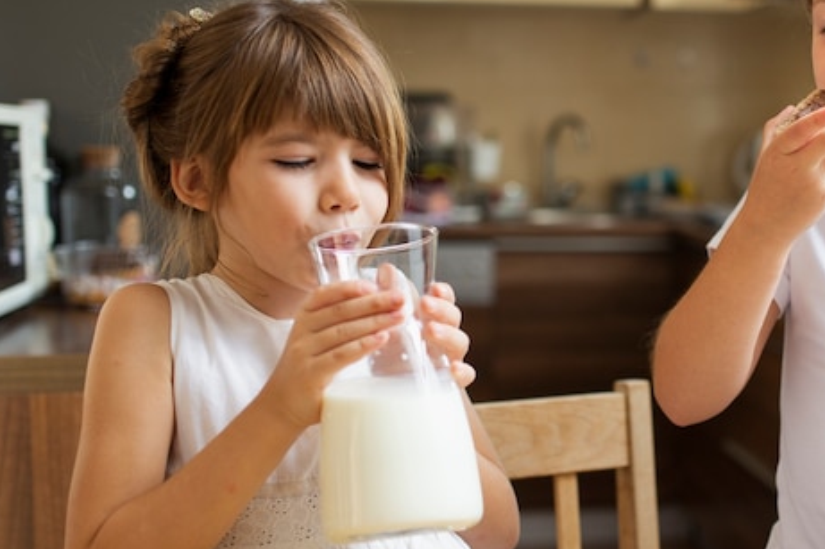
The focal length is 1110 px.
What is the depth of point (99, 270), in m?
1.560
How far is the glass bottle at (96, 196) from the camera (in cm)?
174.5
